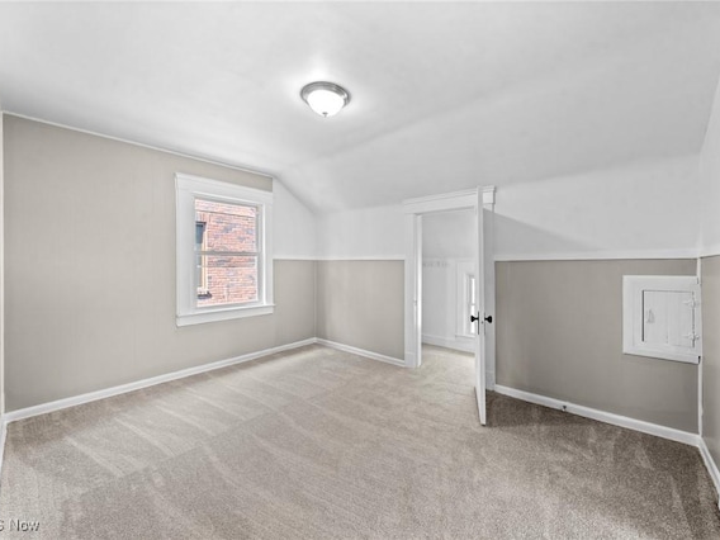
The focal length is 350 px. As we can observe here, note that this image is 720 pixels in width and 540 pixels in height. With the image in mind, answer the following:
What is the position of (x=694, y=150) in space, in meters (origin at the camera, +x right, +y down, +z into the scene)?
(2.31, -0.83, 2.29)

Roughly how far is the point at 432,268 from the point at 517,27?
361 cm

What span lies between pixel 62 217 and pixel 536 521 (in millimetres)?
4071

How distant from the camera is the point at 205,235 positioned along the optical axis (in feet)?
13.5

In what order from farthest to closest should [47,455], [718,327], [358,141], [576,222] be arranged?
[358,141] → [576,222] → [47,455] → [718,327]

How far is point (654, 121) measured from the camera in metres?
2.23

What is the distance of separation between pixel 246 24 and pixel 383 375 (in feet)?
10.7

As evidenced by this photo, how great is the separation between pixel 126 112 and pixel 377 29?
2.20 m

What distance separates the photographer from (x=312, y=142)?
345 cm

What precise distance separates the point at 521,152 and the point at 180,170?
342 cm

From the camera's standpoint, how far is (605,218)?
8.80ft

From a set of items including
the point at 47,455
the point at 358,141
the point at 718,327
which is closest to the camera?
the point at 718,327

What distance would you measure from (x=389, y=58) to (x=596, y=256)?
220 cm

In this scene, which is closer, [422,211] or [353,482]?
[353,482]

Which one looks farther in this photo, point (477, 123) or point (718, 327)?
point (477, 123)

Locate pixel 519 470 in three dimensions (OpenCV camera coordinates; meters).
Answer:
(0.98, 1.23, 2.08)

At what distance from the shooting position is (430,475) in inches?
80.5

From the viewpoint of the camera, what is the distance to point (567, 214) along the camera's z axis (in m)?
2.88

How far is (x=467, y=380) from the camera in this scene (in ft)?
11.8

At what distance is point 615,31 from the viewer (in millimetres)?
1734

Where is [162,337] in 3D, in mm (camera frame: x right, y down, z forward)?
(-2046, 708, 3690)

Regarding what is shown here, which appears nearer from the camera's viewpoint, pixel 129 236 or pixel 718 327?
pixel 718 327

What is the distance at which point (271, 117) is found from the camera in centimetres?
290
